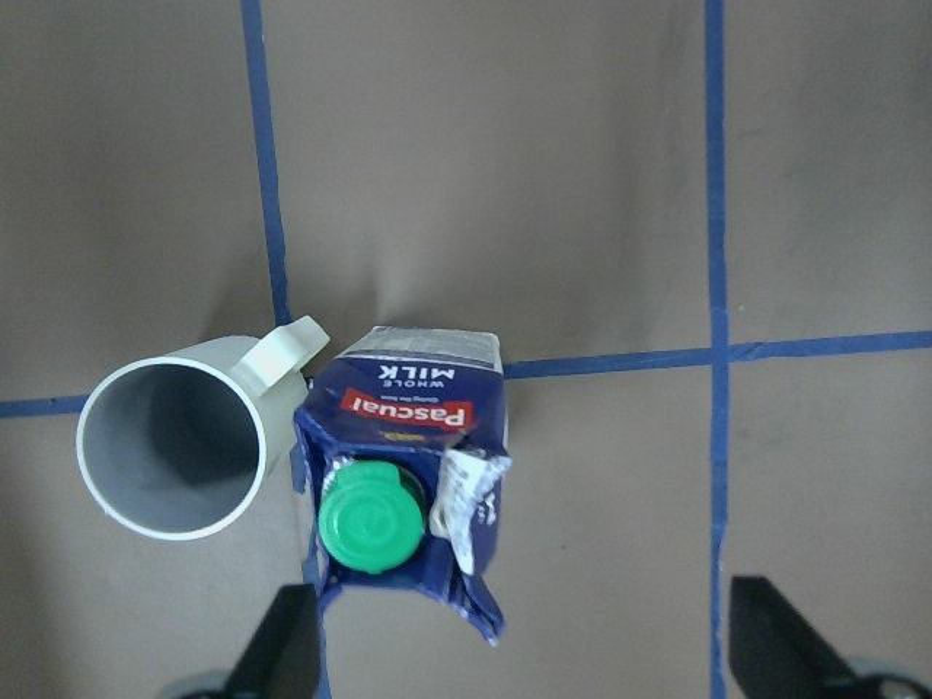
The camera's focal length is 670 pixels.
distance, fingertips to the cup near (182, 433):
27.6 cm
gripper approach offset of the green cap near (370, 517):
3.3 cm
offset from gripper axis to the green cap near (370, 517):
left by 4.0 cm and up by 0.8 cm
